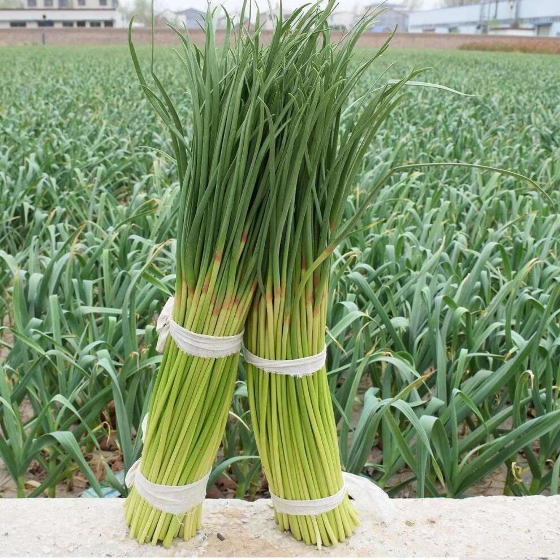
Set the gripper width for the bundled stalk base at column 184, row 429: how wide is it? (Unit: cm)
Roughly 8.2 cm.
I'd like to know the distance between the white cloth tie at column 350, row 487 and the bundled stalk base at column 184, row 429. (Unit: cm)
Roughly 27.2 cm.
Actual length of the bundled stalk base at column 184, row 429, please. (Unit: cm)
Roughly 30.3 cm.
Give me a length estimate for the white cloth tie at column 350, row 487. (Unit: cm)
Roughly 14.8 cm.
